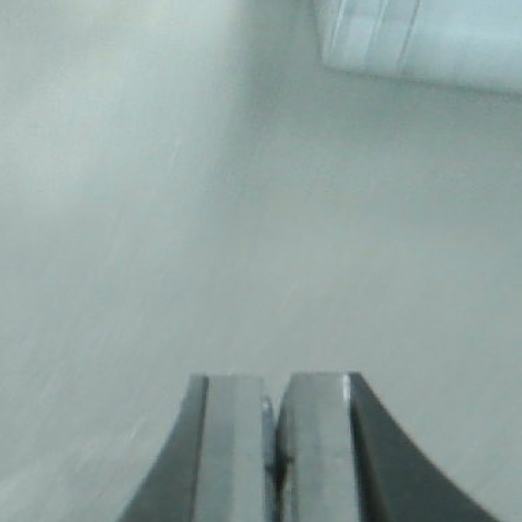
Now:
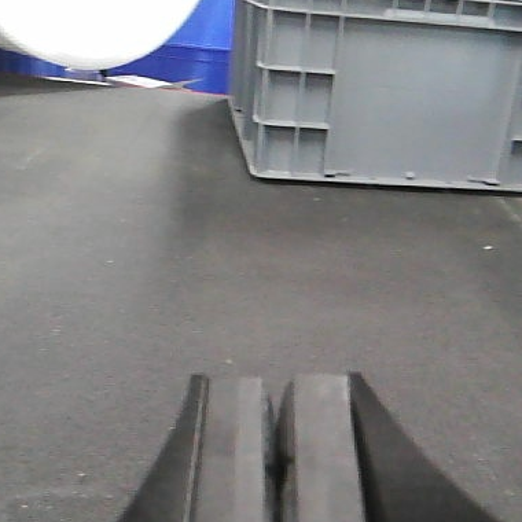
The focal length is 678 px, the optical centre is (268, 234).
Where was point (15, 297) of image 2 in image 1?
[76, 201]
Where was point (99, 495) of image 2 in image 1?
hidden
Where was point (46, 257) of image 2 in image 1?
[106, 149]
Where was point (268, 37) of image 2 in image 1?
out of view
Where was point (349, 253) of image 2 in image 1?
[420, 170]
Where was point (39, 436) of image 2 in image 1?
[96, 380]
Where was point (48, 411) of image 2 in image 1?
[106, 351]
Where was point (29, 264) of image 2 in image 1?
[89, 157]
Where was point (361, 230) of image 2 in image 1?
[436, 138]
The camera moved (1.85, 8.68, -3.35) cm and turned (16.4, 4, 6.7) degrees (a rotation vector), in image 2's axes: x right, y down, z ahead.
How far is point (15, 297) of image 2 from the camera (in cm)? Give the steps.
Same point in image 1: (76, 201)
Lens distortion: small
With the camera's turn undone = (76, 201) rotated by (-16.4, -4, -6.7) degrees = (25, 427)
Parallax in y = 427 − 297 = 130 px
Pixels from centre = 427 − 234 = 193 px
Depth = (focal length × move down − pixels from centre × move ahead) / parallax = (678 × 8.68 − 193 × (-3.35)) / 130 = (5885.04 − (-646.55)) / 130 = 6531.59 / 130 = 50.2 cm
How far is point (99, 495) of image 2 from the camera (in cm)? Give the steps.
Same point in image 1: hidden, so can't triangulate
Estimated depth ≈ 32.6 cm
